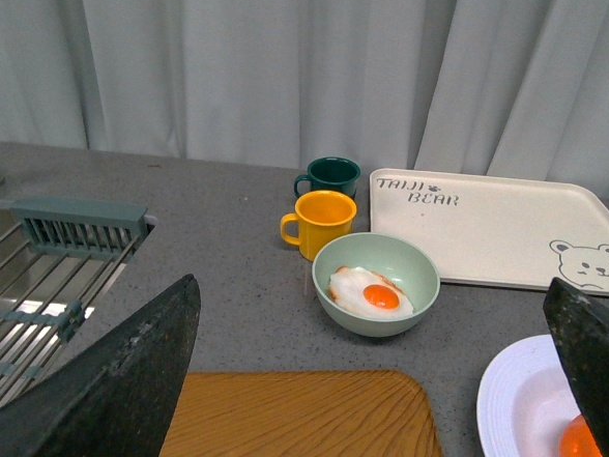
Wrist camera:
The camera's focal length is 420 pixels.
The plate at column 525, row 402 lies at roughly 36.7 cm from the camera.
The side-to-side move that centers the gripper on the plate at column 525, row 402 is 16.4 cm right.
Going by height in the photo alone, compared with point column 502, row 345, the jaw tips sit higher.
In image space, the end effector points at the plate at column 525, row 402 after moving down.
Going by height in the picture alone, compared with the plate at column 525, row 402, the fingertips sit higher.
